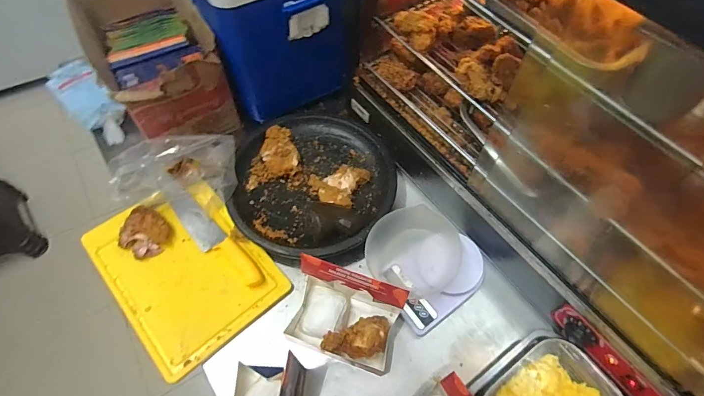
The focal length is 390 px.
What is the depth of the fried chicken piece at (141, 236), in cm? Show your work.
Opposite edges: (160, 212), (132, 255)
Real size: about 9.7 cm
Size in pixels = sqrt((160 - 132)^2 + (255 - 212)^2) = 51 px
Depth = focal length * real size / size in pixels = 390 * 9.7 / 51 = 74.2 cm
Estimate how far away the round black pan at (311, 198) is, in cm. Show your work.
Opposite edges: (232, 191), (397, 191)
Real size: about 35.2 cm
Size in pixels = 397 - 232 = 165 px
Depth = focal length * real size / size in pixels = 390 * 35.2 / 165 = 83.2 cm
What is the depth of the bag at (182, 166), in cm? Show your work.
Opposite edges: (108, 169), (235, 167)
Real size: about 25.3 cm
Size in pixels = sqrt((235 - 108)^2 + (169 - 167)^2) = 127 px
Depth = focal length * real size / size in pixels = 390 * 25.3 / 127 = 77.7 cm
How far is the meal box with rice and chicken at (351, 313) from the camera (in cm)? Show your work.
Opposite edges: (300, 265), (405, 304)
Real size: about 18.9 cm
Size in pixels = sqrt((405 - 300)^2 + (304 - 265)^2) = 112 px
Depth = focal length * real size / size in pixels = 390 * 18.9 / 112 = 65.8 cm
